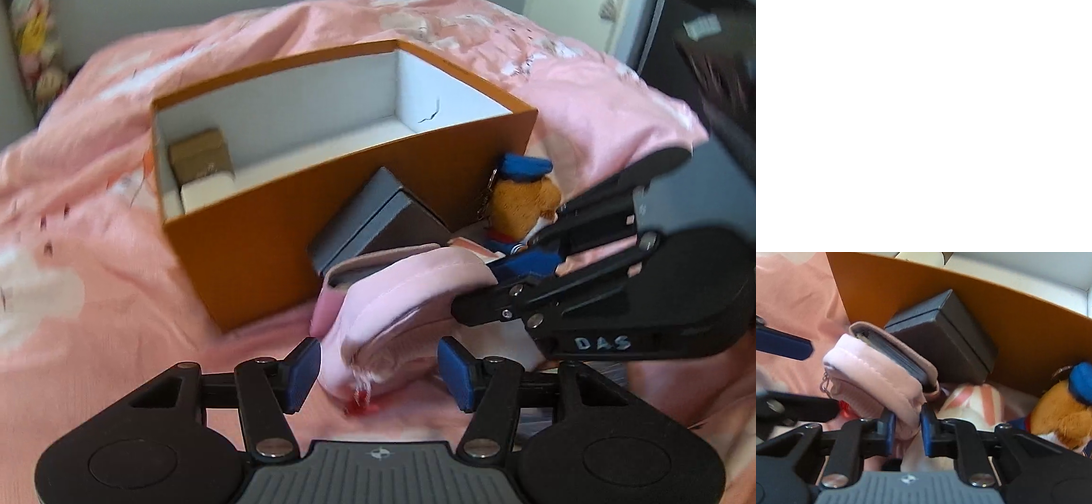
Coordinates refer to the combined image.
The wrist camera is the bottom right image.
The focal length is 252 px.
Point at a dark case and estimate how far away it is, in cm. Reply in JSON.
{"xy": [944, 337], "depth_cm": 17.5}
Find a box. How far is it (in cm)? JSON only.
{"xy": [1031, 330], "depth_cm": 18.1}
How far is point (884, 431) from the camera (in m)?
0.10
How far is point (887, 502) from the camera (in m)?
0.05
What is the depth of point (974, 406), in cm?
18.5
